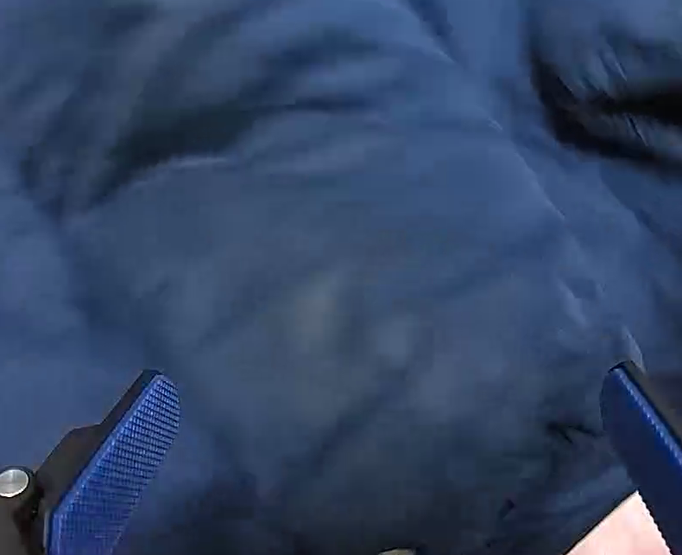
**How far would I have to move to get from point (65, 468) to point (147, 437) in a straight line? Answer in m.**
0.025 m

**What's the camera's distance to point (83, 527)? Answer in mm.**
73 mm

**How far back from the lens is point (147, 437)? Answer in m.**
0.101 m

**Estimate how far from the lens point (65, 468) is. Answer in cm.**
7.7 cm

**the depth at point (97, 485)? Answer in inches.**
3.1 in

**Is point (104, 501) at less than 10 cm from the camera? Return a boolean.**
true

